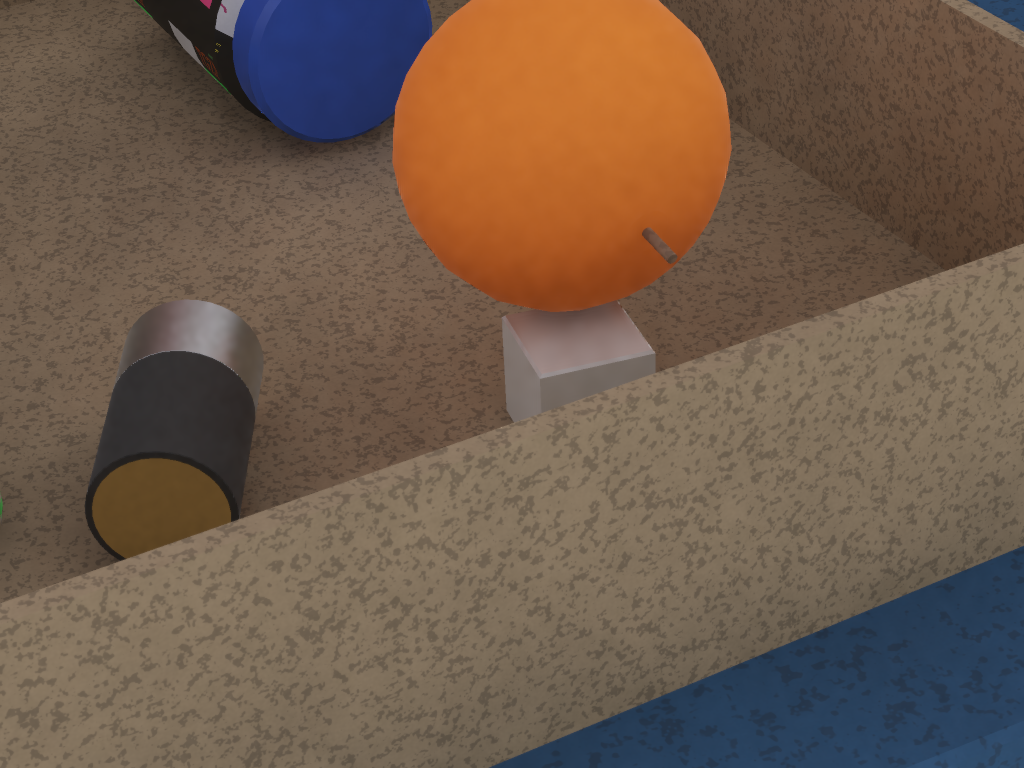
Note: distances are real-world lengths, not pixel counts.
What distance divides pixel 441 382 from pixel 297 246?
0.079 metres

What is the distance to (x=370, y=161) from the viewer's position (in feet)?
2.140

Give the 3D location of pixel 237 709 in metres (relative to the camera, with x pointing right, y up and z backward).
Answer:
(-0.049, -0.058, -0.409)

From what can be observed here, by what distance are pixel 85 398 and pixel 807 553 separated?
0.191 meters

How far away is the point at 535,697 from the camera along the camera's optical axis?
446 mm

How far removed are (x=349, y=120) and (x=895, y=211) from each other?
0.159 m

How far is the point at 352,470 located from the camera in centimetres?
52.8

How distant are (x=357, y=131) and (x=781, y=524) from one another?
0.244m

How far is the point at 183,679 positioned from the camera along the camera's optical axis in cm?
40.0

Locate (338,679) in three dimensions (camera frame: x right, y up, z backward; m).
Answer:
(-0.032, -0.054, -0.418)

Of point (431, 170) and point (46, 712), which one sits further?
point (431, 170)

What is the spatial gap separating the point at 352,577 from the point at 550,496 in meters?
0.041

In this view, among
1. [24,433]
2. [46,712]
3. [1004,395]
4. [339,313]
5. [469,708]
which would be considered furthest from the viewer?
[339,313]

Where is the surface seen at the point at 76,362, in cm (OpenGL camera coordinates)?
(-10.9, 0.5, -57.2)

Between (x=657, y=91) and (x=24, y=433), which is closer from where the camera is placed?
(x=657, y=91)

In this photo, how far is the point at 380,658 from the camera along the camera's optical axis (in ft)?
1.380

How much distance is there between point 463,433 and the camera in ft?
1.768

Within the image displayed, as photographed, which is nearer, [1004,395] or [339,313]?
[1004,395]

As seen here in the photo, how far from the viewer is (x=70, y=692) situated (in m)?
0.389

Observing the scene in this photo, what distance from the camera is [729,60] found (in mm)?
654

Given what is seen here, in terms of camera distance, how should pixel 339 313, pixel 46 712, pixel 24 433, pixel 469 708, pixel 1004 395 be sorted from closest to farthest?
pixel 46 712, pixel 469 708, pixel 1004 395, pixel 24 433, pixel 339 313

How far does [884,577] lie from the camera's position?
48.1cm

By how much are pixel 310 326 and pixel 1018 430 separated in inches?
7.43
